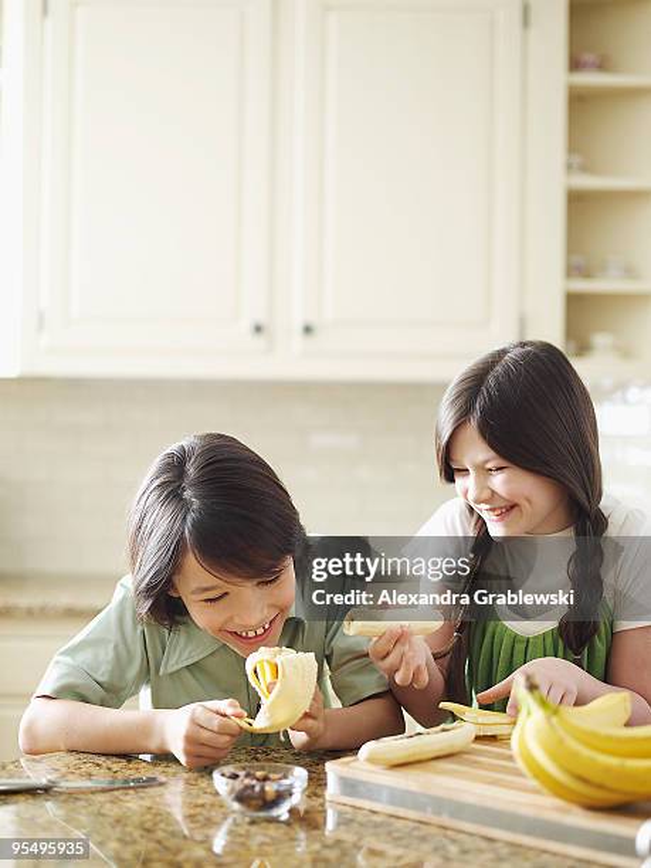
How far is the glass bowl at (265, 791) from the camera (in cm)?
98.8
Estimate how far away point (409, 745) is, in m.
1.06
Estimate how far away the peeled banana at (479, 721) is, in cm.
116.7
